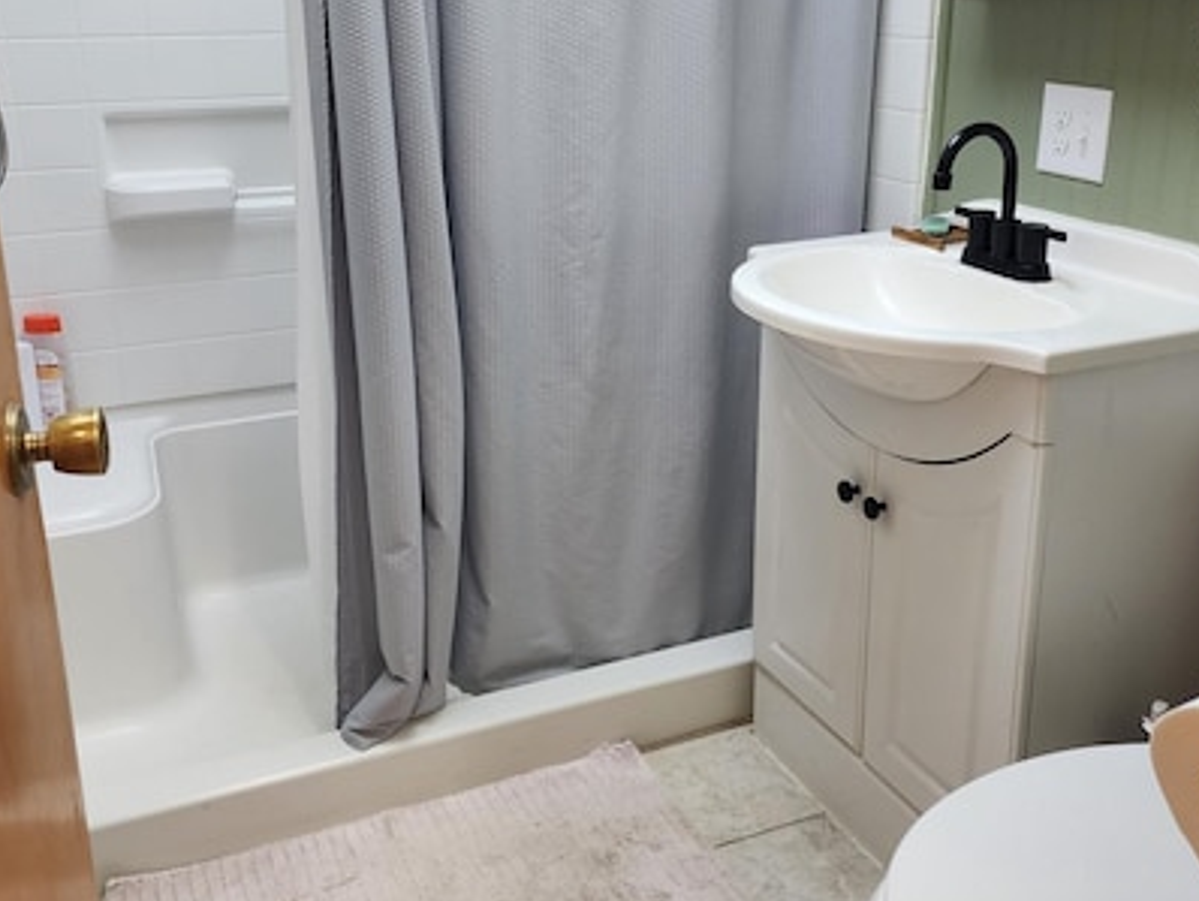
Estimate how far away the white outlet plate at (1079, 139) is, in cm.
177.3
